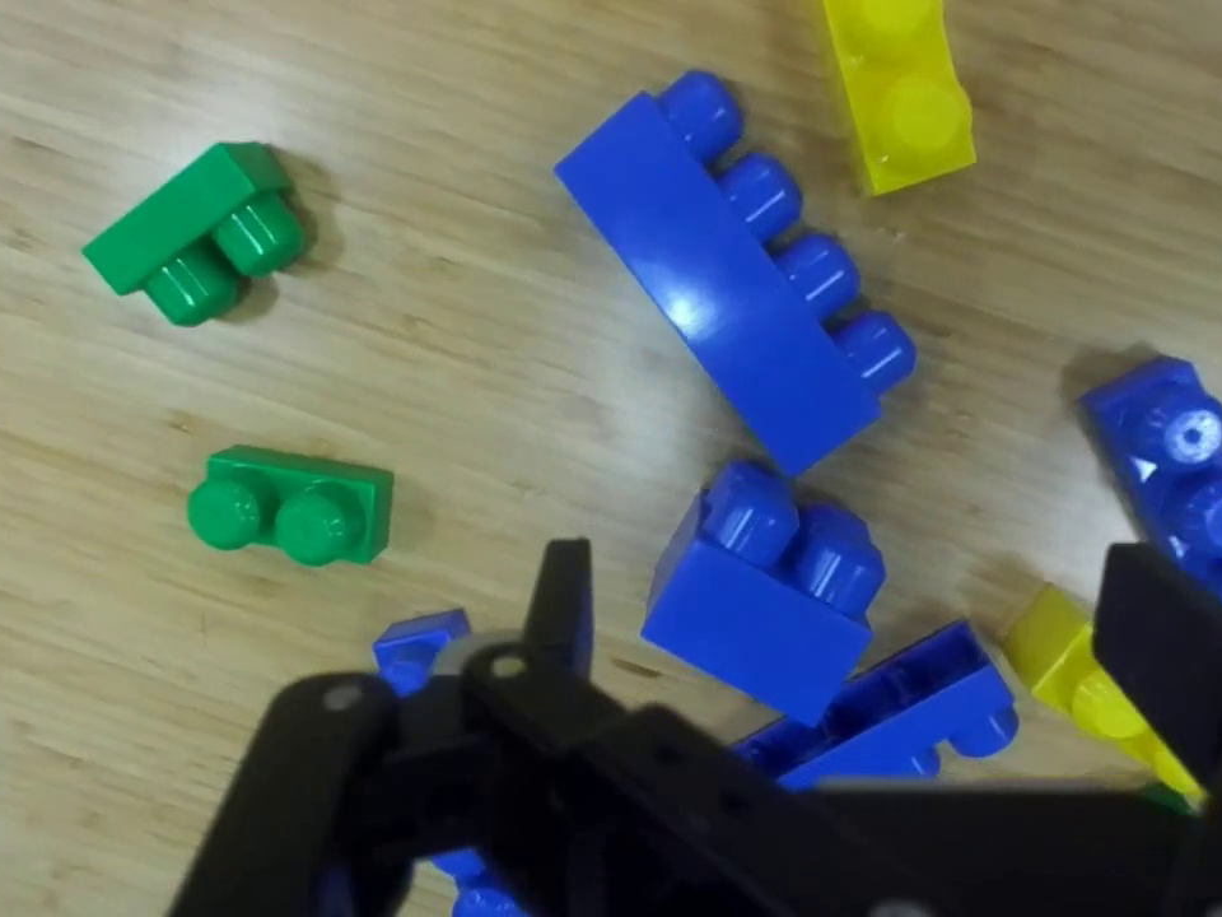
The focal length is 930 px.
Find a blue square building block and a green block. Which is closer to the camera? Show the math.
Blue square building block: pixel (770, 571), depth ≈ 28.1 cm
Green block: pixel (210, 233), depth ≈ 31.1 cm
Comparison: 28.1 < 31.1
Answer: blue square building block
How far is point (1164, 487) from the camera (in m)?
0.313
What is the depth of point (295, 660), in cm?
37.0
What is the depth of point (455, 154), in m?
0.321
